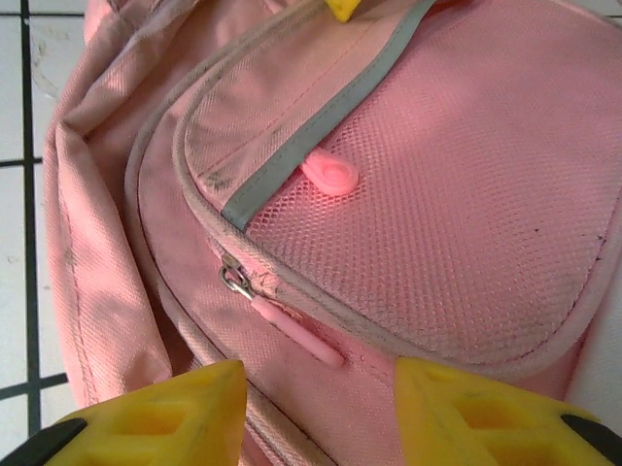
camera distance pixel (352,42) minus pixel (419,177): 1.2 inches
pixel (350,55) distance from lens: 6.2 inches
distance from camera to pixel (350,83): 5.8 inches
camera-to-pixel (537,149) distance: 5.8 inches
distance camera to pixel (163,134): 5.7 inches
real distance pixel (435,87) to pixel (163,134): 4.3 inches
pixel (435,87) distance to camera: 6.1 inches
pixel (350,83) to pixel (350,55) straight line: 0.8 inches
